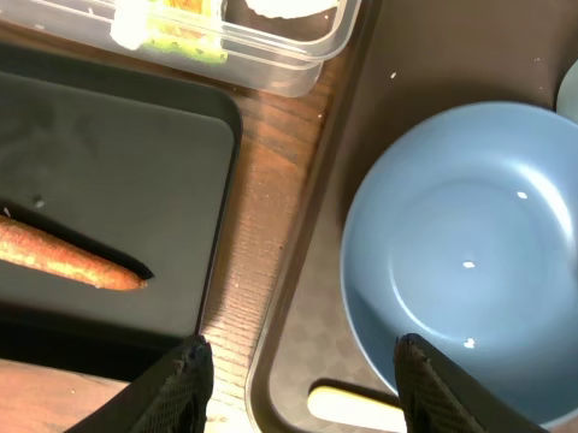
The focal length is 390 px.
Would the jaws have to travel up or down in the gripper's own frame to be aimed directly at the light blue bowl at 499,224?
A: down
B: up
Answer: A
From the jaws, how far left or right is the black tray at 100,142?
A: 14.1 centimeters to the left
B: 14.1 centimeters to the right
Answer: A
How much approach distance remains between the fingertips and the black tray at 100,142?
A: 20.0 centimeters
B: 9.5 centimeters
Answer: A
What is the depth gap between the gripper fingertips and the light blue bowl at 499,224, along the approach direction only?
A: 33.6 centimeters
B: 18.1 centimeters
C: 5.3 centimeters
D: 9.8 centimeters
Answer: B
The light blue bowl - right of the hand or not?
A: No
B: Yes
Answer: B
